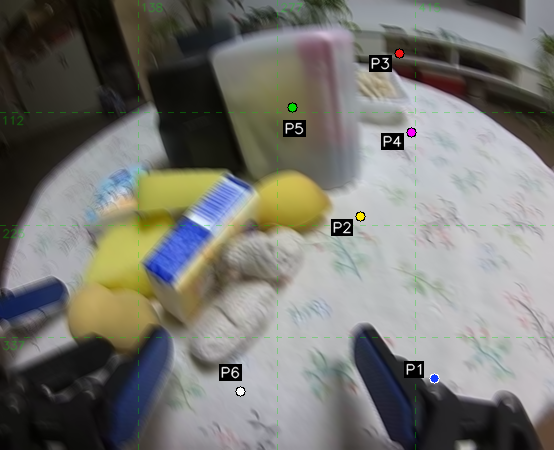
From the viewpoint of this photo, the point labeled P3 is 160.8 cm away.
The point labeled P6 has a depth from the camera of 12.4 cm.
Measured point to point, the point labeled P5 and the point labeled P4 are 17.9 cm apart.
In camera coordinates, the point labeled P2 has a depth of 20.3 cm.
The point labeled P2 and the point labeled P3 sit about 200.0 cm from each other.
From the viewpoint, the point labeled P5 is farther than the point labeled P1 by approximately 7.5 cm.
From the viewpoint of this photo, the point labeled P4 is 29.5 cm away.
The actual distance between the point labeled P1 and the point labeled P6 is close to 9.8 cm.
